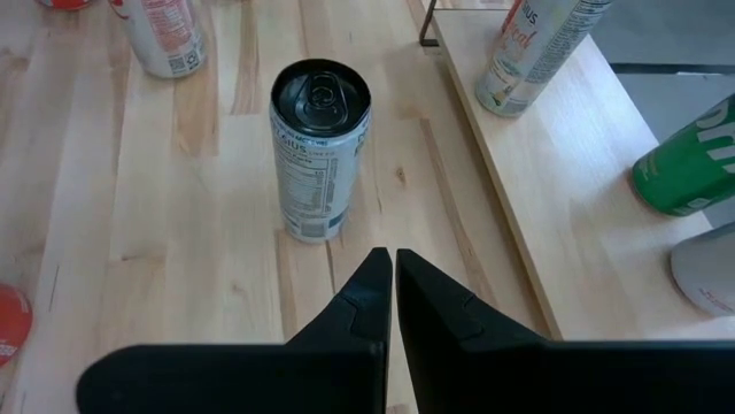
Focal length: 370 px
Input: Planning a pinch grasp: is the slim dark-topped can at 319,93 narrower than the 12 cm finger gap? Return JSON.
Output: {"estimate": true}
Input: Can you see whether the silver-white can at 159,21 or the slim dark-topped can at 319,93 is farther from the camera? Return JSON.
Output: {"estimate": "silver-white can"}
